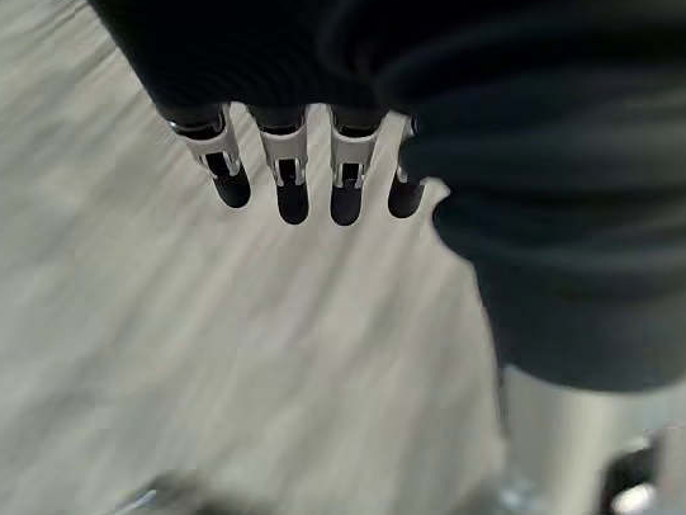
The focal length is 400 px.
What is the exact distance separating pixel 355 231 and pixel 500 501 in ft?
1.484

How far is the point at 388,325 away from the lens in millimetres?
667

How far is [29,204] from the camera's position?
0.566 meters

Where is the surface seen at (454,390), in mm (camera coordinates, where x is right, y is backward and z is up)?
(185, -666, -222)

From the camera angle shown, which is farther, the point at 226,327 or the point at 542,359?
the point at 226,327

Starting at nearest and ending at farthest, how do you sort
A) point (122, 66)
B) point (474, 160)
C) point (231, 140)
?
point (474, 160) → point (231, 140) → point (122, 66)

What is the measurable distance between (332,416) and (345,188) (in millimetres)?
505

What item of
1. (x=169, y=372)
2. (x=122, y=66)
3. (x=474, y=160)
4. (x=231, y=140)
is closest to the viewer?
(x=474, y=160)

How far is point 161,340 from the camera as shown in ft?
1.830

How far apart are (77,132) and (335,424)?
1.992 ft

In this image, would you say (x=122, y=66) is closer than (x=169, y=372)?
No

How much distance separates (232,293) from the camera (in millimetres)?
607

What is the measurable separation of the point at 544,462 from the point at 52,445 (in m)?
0.614

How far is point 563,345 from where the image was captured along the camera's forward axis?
0.205 ft

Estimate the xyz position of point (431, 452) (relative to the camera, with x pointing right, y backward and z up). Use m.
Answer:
(0.138, -0.621, -0.306)

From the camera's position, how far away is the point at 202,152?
138 millimetres

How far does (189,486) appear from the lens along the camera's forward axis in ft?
1.684

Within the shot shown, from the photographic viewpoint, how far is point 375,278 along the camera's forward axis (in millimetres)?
690

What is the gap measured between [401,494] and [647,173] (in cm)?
65.1

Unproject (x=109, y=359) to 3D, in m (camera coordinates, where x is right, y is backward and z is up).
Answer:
(-0.322, -0.533, -0.141)

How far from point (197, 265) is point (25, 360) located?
0.820 feet

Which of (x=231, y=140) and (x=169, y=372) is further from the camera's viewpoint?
(x=169, y=372)

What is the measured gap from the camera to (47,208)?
0.572 m
